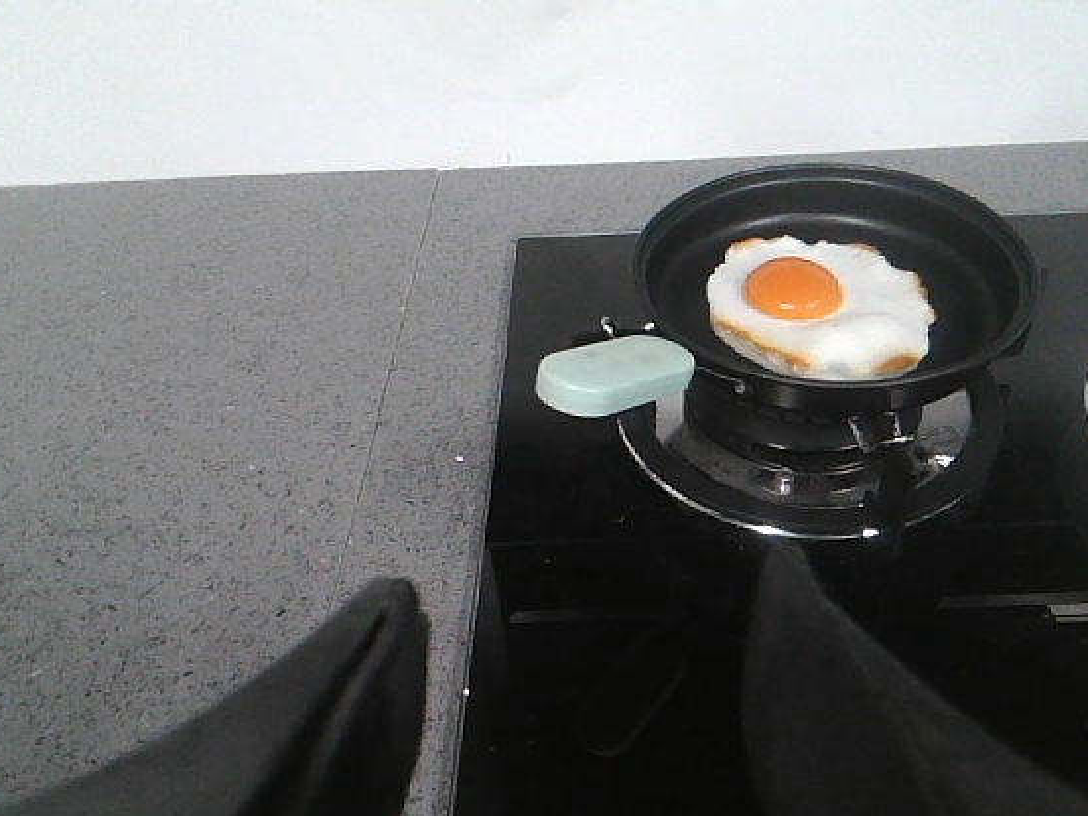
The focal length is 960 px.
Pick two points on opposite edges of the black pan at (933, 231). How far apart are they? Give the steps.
True span ~ 15.5 cm
Edge pixels: (637, 290), (1035, 290)
Apparent span = 1035 - 637 = 398 px
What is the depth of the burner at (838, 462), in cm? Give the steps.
True span ~ 15.0 cm
Edge pixels: (651, 478), (995, 449)
Apparent span = sqrt((995 - 651)**2 + (478 - 449)**2) = 345 px
Distance from the camera = focal length * true span / apparent span = 960 * 15.0 / 345 = 41.7 cm
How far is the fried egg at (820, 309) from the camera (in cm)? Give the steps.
True span ~ 9.0 cm
Edge pixels: (709, 297), (932, 322)
Apparent span = sqrt((932 - 709)**2 + (322 - 297)**2) = 224 px
Distance from the camera = focal length * true span / apparent span = 960 * 9.0 / 224 = 38.6 cm
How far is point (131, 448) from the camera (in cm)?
46.5
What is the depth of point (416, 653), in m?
0.113
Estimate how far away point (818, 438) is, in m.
0.403
